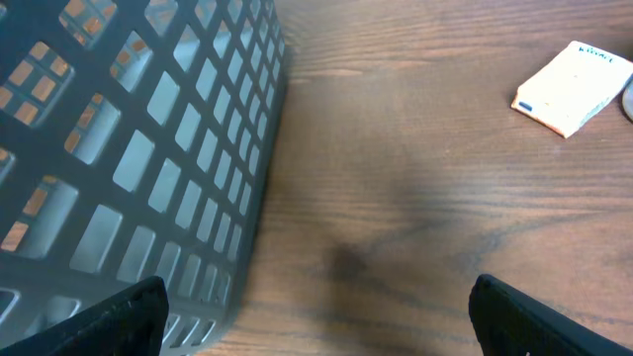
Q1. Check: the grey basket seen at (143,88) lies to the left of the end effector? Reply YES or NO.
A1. YES

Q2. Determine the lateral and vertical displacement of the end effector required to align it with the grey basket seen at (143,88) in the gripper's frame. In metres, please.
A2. 0.074 metres to the left; 0.047 metres up

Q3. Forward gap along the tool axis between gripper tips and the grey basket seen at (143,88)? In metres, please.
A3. 0.068 metres

